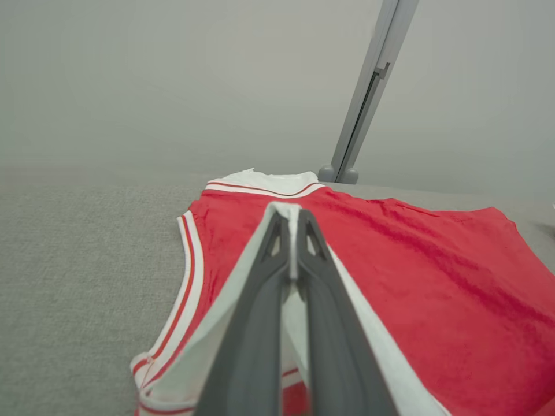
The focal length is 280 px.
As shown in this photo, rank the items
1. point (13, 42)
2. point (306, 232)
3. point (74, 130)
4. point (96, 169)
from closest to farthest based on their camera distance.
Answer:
point (306, 232) < point (96, 169) < point (13, 42) < point (74, 130)

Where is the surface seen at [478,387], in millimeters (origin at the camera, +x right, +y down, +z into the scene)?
(149, 134, 196)

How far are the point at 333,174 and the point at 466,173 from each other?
0.406 metres

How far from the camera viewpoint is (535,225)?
0.417 m

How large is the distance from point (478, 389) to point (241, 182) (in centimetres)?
31.2

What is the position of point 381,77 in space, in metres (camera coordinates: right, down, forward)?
(0.230, -0.289, 0.597)

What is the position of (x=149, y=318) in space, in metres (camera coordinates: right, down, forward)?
(-0.093, 0.081, 0.213)

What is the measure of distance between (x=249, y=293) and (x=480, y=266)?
0.977 ft

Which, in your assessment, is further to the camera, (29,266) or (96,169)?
(96,169)

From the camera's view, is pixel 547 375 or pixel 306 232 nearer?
pixel 306 232

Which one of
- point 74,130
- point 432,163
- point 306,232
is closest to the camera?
point 306,232

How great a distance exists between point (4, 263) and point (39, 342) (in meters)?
0.088

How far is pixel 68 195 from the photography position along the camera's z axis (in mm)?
314

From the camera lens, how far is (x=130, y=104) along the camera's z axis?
58.7 centimetres

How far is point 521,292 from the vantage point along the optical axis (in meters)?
0.272

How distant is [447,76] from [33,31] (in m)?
0.819

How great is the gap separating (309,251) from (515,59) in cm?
80.8

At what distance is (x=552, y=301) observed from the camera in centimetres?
27.3

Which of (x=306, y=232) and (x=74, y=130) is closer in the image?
(x=306, y=232)

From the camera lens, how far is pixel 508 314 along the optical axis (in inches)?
9.69

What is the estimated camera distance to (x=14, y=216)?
10.99 inches

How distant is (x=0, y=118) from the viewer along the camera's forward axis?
58.2 centimetres

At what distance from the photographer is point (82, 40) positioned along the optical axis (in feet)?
1.657
